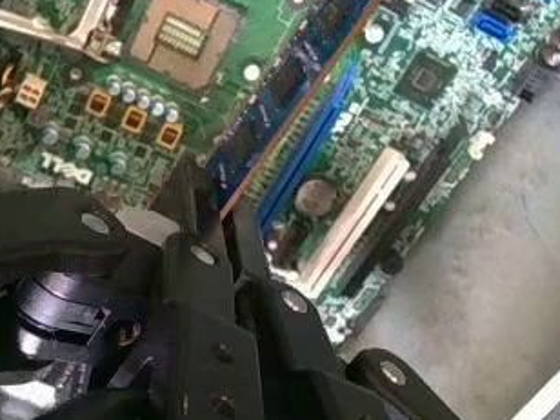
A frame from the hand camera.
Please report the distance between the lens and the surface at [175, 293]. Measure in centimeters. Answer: 10.5
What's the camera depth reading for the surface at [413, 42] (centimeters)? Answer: 34.0
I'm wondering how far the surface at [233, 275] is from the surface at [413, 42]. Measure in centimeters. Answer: 23.6
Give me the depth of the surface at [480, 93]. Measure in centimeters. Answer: 35.6
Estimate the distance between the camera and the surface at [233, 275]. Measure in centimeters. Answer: 13.2
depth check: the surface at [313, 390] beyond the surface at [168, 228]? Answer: No
